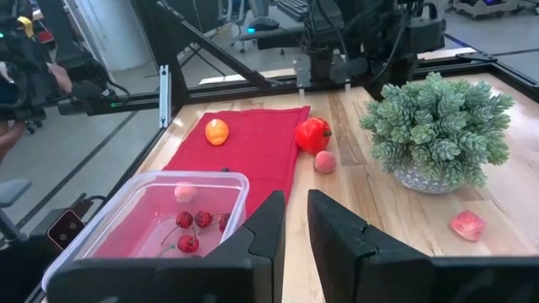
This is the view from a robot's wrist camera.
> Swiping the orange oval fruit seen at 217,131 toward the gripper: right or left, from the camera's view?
Right
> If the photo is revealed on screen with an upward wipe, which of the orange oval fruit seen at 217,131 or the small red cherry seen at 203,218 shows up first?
The small red cherry
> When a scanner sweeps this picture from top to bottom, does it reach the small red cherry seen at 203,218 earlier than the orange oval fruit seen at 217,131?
No
